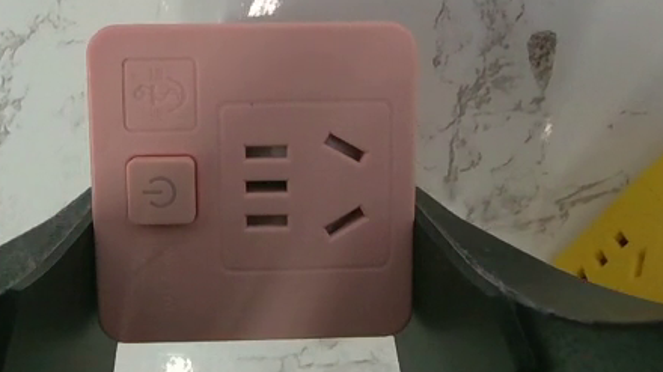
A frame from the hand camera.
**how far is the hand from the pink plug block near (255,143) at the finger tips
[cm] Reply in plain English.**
The separation between the fingertips and the pink plug block near (255,143) measures 4.6 cm.

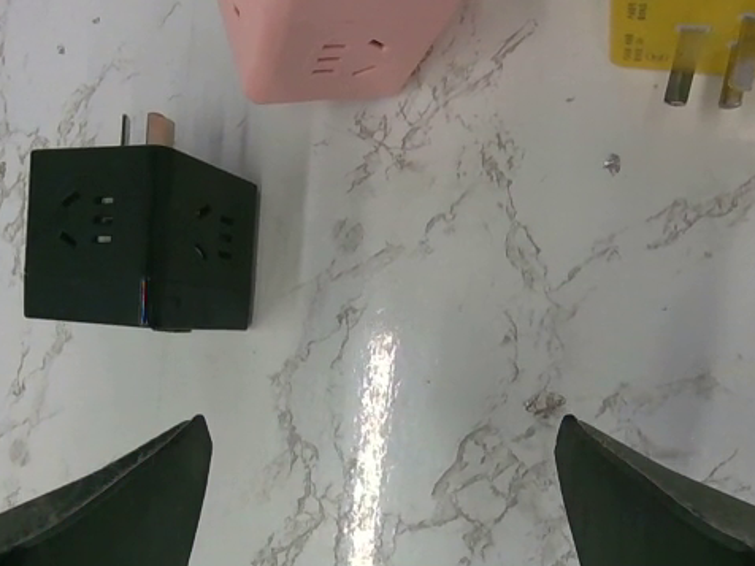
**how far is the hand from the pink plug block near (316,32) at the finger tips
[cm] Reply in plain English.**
The separation between the fingertips and the pink plug block near (316,32) measures 11.6 cm.

